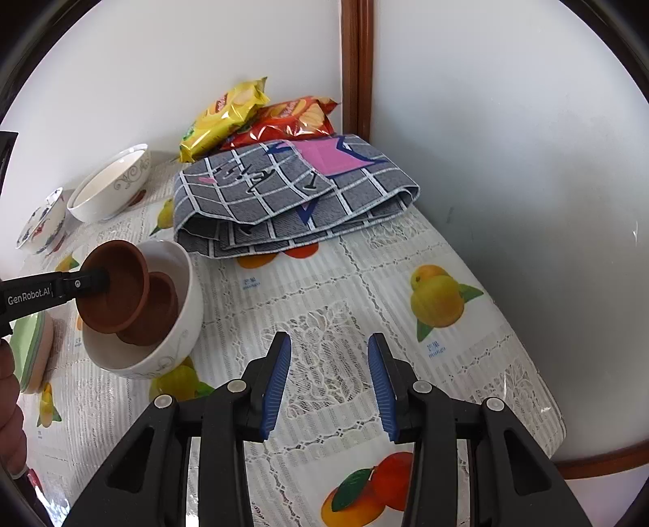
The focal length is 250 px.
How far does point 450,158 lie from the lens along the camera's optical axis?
0.332 meters

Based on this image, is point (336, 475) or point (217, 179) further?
point (217, 179)

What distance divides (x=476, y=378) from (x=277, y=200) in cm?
25.2

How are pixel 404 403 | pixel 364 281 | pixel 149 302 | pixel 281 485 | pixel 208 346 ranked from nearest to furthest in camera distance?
pixel 404 403, pixel 281 485, pixel 149 302, pixel 208 346, pixel 364 281

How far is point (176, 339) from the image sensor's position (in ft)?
0.447

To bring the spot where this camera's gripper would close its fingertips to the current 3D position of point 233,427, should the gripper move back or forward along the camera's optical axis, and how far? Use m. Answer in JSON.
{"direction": "back", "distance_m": 0.073}

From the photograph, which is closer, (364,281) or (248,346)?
(248,346)

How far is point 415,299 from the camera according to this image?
211 mm

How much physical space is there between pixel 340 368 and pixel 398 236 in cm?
15.0

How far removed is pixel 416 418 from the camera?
6.4cm

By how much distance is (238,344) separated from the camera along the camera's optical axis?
7.45 inches

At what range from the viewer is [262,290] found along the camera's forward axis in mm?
219

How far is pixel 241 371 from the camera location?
17.6 cm

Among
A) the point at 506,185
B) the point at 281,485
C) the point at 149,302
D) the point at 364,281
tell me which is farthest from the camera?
the point at 506,185

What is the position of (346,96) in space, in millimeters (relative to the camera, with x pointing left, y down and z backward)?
(-39, -413, -465)

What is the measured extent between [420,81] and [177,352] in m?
0.485

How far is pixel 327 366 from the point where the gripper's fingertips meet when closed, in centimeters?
5.8

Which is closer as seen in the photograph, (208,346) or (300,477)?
(300,477)

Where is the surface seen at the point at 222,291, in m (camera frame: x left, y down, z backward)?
(0.100, 0.014, -0.218)

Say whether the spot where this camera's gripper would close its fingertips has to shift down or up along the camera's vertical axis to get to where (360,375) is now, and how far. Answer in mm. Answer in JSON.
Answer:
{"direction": "down", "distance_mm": 37}

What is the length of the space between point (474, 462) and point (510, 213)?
1.074 ft

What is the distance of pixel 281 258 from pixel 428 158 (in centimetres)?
32.4

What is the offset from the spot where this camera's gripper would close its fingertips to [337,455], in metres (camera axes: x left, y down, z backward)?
(-0.004, 0.086, -0.010)

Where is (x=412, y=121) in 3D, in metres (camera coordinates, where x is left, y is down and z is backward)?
(-0.150, -0.283, -0.374)

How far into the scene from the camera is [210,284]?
22.3 centimetres

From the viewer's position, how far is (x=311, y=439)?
0.146 metres

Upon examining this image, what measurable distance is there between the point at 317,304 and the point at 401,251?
0.331 feet
